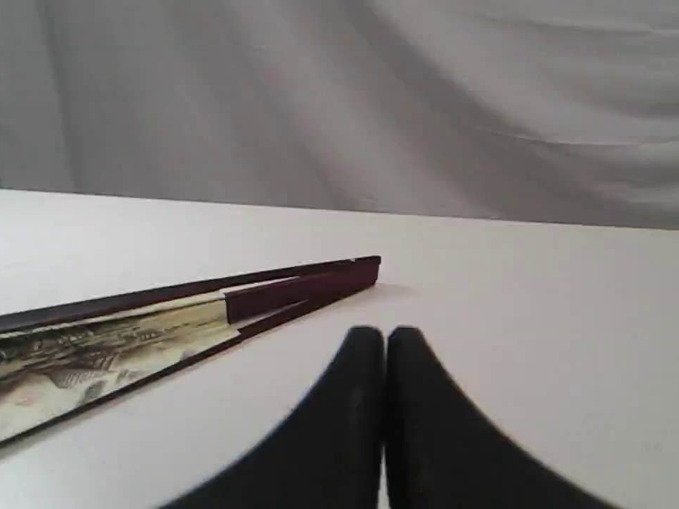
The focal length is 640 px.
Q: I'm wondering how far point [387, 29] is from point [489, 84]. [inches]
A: Approximately 10 inches.
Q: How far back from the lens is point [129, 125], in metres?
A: Approximately 1.48 metres.
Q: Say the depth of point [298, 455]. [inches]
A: Roughly 3 inches.
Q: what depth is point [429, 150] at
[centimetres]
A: Approximately 146 centimetres.
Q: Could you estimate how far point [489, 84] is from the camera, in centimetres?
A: 137 centimetres or so.
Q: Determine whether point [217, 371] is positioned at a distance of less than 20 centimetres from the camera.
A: no
